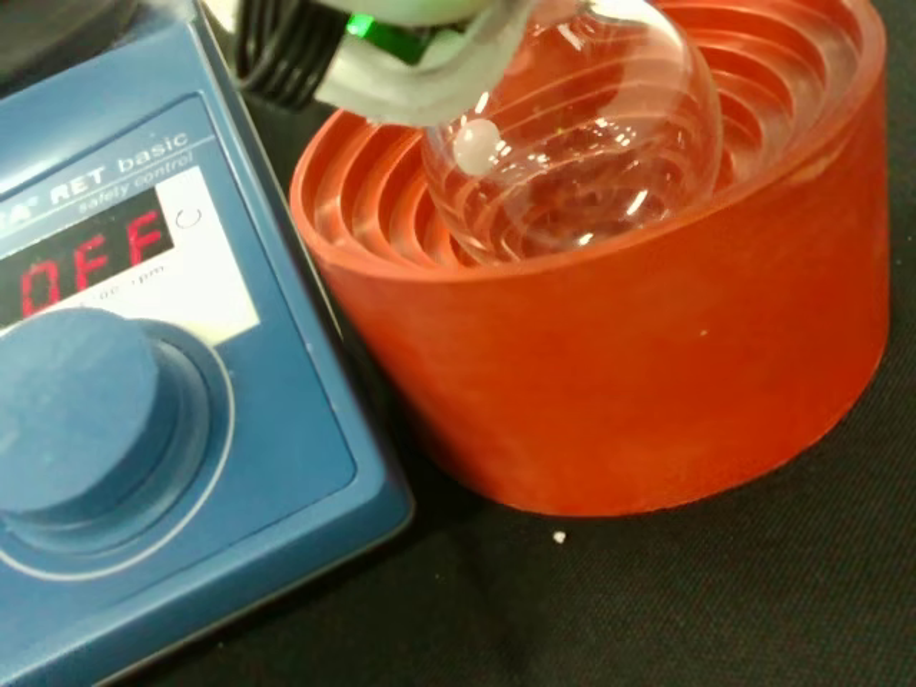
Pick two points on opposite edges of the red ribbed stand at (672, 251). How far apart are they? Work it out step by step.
True span ≈ 7.9 cm
Edge pixels: (377, 356), (885, 177)
Span in the image = sqrt((885 - 377)^2 + (356 - 177)^2) = 539 px
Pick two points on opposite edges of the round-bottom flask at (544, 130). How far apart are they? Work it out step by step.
True span ≈ 4.7 cm
Edge pixels: (427, 172), (709, 73)
Span in the image = sqrt((709 - 427)^2 + (172 - 73)^2) = 299 px
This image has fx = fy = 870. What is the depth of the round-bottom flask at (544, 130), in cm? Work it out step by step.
Depth = focal length * true span / span in the image = 870 * 4.7 / 299 = 13.7 cm
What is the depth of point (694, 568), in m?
0.124
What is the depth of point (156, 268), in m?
0.146
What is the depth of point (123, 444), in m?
0.116
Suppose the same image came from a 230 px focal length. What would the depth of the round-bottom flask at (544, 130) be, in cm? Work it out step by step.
Depth = focal length * true span / span in the image = 230 * 4.7 / 299 = 3.6 cm
